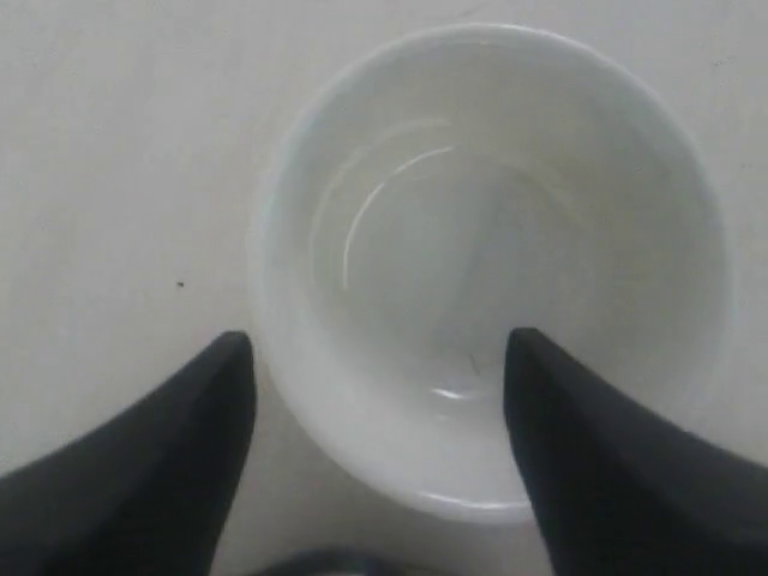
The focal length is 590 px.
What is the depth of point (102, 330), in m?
0.20
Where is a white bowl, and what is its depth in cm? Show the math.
Pixel: (484, 183)
Edge pixels: (283, 396), (681, 131)
Span in pixels = √((681 − 283)² + (396 − 131)²) = 478 px
Real span ≈ 16.7 cm
Depth = focal length × real span ÷ span in pixels = 590 × 16.7 ÷ 478 = 20.6 cm
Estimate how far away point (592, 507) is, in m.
0.09
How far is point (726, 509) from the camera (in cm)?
6.7
